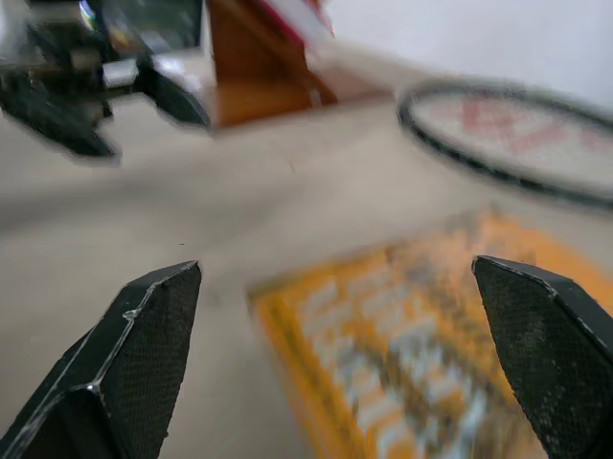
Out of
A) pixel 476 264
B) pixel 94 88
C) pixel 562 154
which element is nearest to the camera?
pixel 476 264

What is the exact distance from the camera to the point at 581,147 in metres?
0.43

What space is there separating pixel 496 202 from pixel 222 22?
0.45 meters

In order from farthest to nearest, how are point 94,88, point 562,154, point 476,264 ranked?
point 562,154
point 94,88
point 476,264

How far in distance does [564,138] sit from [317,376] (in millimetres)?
440

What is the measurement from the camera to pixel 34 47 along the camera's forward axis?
23.5cm

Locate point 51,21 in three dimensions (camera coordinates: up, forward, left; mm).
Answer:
(129, 230, 155)

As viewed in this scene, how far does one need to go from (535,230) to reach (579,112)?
323 millimetres

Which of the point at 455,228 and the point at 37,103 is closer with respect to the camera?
the point at 37,103

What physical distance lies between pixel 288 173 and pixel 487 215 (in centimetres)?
19.4

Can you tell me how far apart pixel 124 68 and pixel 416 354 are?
26.5cm

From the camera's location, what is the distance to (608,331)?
0.06 m

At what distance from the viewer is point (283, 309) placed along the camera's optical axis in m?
0.24

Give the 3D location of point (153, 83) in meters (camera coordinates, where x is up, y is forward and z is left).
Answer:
(0.105, 0.267, 0.106)

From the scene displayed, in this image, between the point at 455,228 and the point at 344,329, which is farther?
the point at 455,228

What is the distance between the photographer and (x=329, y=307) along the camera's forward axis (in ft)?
0.79

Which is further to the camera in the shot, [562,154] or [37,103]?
[562,154]

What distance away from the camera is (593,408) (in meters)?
0.06

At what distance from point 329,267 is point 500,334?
18.2 centimetres

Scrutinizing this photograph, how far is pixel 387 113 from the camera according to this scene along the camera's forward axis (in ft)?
1.70

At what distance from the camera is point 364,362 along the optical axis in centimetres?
20.9

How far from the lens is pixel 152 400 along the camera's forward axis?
7.1cm

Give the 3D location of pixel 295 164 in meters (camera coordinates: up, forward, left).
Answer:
(0.071, 0.409, 0.006)
